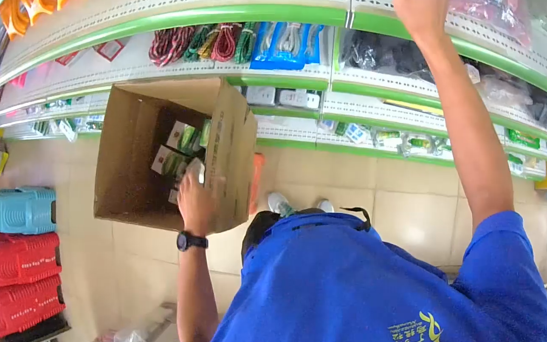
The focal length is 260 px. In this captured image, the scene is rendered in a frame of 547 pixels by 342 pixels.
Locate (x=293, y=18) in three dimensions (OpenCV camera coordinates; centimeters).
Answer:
(3.1, -32.2, 48.5)

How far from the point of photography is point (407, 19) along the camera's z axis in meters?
0.271

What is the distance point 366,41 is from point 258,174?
3.821 feet

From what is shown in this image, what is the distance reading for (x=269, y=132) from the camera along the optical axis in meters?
1.495

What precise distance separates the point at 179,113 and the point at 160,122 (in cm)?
8.8

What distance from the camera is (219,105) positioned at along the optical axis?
668mm

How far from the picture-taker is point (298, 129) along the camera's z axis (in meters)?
1.472

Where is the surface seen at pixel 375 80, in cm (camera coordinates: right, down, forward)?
(28.2, -26.1, 66.9)

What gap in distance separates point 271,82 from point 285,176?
3.387ft

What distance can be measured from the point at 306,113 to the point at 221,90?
46.5 cm

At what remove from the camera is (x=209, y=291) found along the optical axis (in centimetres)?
45.1

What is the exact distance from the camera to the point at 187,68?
730 mm

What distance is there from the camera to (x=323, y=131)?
1.453 metres

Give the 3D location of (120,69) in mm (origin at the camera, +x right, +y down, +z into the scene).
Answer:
(-572, -373, 787)

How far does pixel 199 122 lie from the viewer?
3.396ft

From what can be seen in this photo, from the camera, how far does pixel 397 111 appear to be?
994 mm

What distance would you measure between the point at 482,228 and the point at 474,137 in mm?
127
